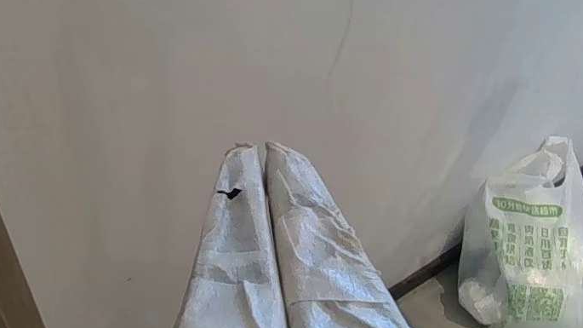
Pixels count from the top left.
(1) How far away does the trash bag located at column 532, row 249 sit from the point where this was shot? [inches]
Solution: Approximately 40.6 inches.
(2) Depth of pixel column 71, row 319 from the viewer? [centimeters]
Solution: Close to 53.5 centimeters.
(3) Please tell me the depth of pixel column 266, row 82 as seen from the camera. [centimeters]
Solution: It's 52.2 centimeters away.
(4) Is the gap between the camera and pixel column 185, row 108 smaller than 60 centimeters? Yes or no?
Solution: yes
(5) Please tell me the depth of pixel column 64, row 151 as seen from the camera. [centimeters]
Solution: That's 41.7 centimeters.
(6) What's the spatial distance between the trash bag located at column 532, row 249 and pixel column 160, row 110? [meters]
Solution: It's about 0.803 meters.
